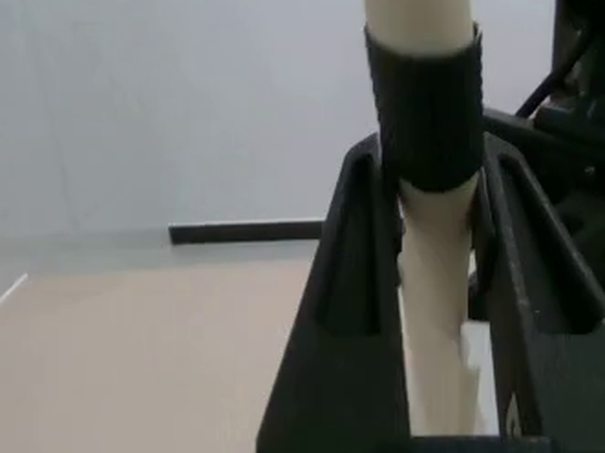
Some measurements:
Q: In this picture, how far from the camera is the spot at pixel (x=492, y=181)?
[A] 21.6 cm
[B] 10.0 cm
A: [B] 10.0 cm
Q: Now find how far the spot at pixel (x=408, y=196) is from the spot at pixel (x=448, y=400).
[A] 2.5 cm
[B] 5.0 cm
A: [B] 5.0 cm
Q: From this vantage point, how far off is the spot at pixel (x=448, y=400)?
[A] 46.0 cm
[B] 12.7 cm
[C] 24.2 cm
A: [B] 12.7 cm
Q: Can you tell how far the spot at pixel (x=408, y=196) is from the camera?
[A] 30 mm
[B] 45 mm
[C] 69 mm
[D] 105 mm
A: [D] 105 mm
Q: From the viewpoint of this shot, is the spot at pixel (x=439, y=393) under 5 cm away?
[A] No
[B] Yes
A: [A] No
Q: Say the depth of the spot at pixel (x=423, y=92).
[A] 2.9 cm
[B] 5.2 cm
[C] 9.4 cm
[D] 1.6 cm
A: [C] 9.4 cm
